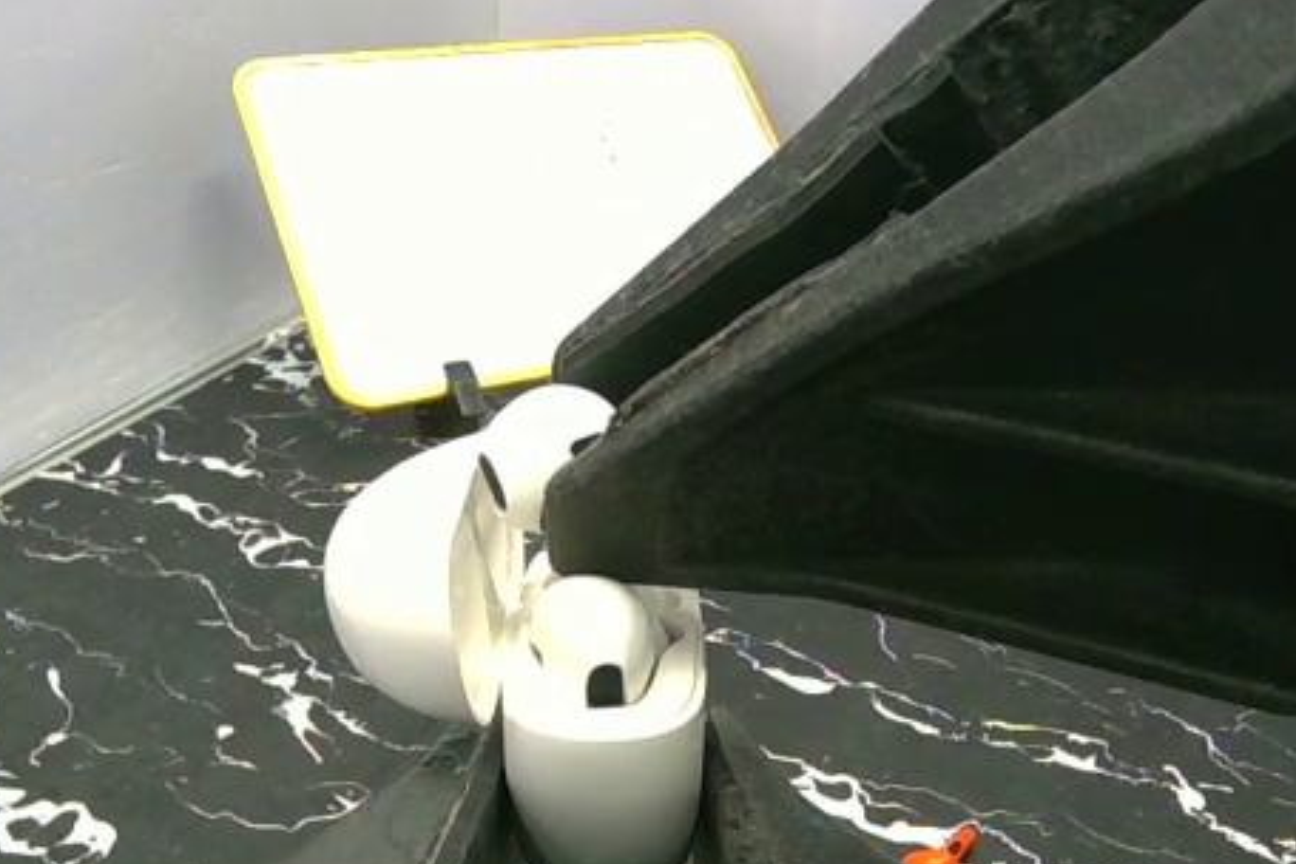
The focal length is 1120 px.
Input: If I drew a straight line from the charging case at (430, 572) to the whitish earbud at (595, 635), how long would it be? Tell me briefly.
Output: About 1.7 centimetres.
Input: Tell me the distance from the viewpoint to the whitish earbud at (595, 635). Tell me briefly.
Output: 10.8 centimetres, roughly.
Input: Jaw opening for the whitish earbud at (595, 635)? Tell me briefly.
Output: It's about 1.4 centimetres across.
